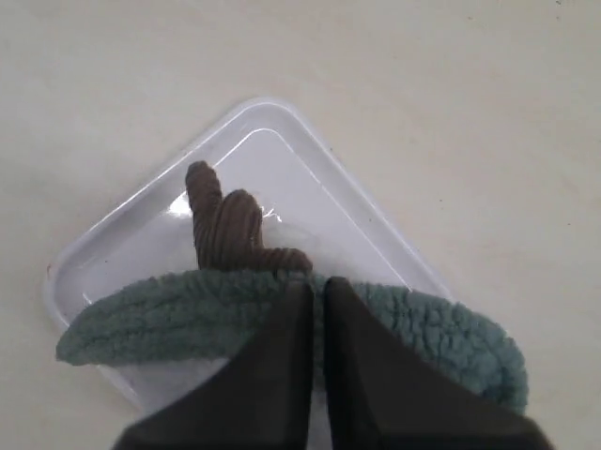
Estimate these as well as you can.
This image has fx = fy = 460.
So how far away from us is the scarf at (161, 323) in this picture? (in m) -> 0.168
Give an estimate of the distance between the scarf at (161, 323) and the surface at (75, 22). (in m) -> 0.219
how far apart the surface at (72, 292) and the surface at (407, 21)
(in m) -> 0.287
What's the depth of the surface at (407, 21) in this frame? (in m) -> 0.333
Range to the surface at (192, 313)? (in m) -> 0.161
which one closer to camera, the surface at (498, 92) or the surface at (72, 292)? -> surface at (72, 292)
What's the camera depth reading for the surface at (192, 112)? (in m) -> 0.302
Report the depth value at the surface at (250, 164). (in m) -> 0.307
